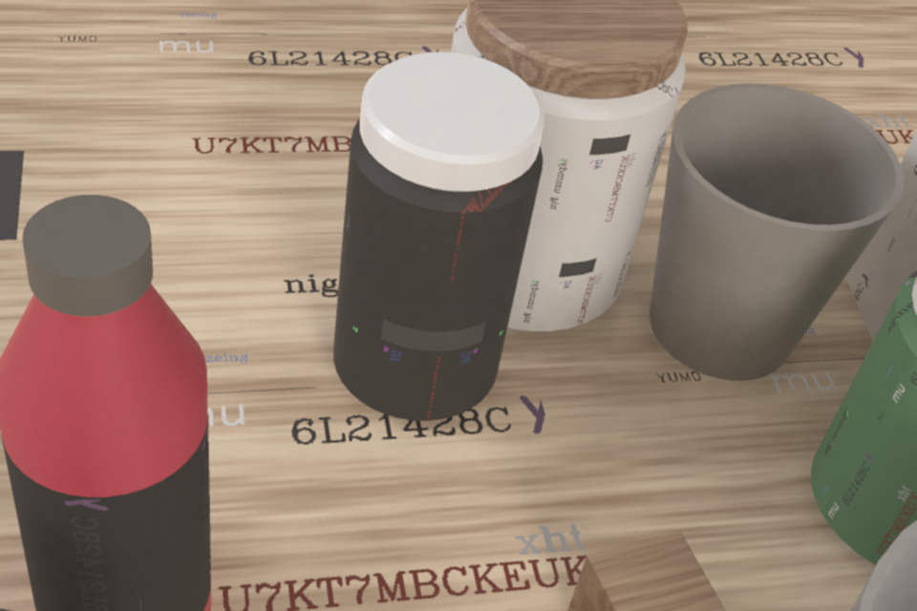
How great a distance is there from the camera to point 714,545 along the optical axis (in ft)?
1.563

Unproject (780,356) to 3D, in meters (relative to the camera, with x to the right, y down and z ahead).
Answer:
(0.134, 0.021, 0.532)

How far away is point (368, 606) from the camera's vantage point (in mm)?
439

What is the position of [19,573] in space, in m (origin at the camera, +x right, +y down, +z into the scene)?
(-0.148, 0.090, 0.432)

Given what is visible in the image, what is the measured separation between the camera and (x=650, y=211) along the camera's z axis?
611 millimetres

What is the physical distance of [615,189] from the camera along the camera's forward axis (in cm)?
48.9

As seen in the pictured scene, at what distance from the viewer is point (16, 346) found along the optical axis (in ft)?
1.070

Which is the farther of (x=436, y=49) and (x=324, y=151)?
(x=436, y=49)

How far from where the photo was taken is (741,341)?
51.6 cm

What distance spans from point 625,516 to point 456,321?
3.94 inches

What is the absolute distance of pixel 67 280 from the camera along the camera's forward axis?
30.0cm

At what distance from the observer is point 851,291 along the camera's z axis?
58.8 centimetres

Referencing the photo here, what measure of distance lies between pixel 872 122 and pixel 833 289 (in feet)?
0.717

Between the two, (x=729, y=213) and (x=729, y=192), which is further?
(x=729, y=192)

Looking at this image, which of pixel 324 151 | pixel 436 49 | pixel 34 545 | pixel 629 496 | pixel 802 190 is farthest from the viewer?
pixel 436 49

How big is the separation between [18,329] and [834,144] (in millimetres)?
339

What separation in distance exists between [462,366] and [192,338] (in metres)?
0.147

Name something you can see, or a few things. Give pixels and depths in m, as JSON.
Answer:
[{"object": "cup", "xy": [750, 260], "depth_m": 0.479}, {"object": "bottle", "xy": [105, 420], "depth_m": 0.323}]
